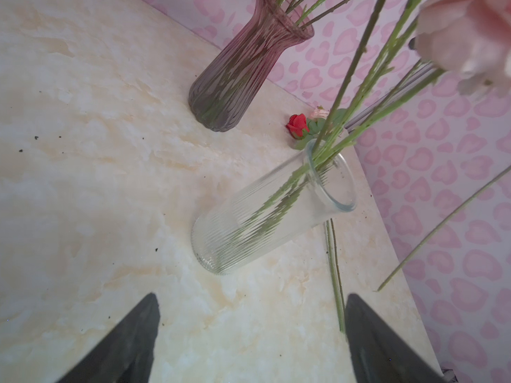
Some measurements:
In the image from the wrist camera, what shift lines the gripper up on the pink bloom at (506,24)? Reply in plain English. That's 4 inches right and 4 inches up.
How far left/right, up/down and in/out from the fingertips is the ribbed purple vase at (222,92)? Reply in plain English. That's 2 inches left, 1 inch up and 13 inches forward.
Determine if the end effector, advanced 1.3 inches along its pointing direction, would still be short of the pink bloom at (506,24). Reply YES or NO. YES
